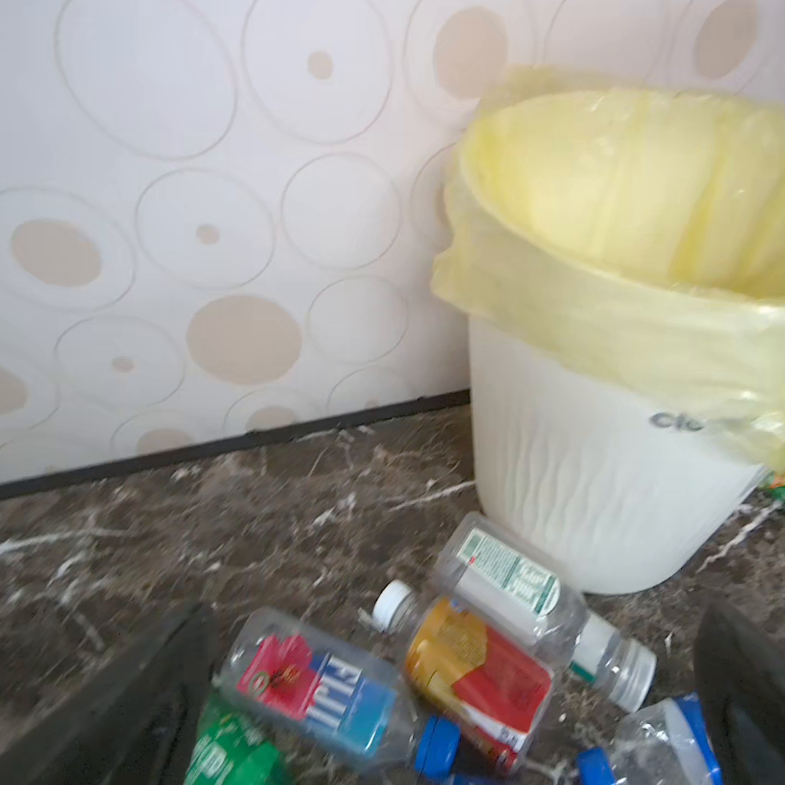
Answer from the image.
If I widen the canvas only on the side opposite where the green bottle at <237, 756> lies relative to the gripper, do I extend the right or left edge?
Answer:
Right
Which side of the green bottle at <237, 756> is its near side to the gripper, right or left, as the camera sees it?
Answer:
Right
